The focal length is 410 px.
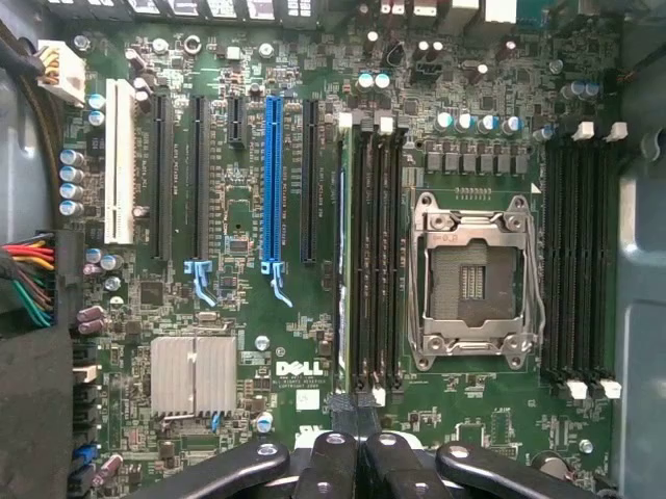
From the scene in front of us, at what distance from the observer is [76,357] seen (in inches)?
8.66

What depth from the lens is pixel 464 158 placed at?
0.769 ft

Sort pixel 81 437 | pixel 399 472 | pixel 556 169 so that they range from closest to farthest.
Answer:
pixel 399 472 < pixel 81 437 < pixel 556 169

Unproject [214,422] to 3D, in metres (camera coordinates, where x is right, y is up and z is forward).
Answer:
(-0.065, -0.094, 0.228)

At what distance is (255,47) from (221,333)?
0.164 meters

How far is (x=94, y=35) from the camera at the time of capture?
226 mm

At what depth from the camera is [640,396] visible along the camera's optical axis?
0.766 feet

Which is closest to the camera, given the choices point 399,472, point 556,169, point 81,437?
point 399,472

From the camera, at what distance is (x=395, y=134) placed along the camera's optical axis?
0.226 m

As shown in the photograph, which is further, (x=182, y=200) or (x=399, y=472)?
(x=182, y=200)

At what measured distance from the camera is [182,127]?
9.05 inches

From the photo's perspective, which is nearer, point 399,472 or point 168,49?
point 399,472

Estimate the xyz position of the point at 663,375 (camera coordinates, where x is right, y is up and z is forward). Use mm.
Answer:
(179, -66, 219)

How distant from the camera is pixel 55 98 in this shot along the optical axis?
21.5 cm

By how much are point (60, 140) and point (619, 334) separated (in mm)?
344

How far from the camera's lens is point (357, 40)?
23.7cm

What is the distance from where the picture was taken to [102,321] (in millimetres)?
227

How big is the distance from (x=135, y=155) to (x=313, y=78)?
11.0cm

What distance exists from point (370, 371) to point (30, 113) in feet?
0.748

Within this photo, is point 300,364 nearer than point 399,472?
No

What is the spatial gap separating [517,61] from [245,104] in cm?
16.4

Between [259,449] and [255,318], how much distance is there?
0.487 feet

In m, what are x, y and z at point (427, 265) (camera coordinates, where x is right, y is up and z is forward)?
(0.054, -0.006, 0.235)
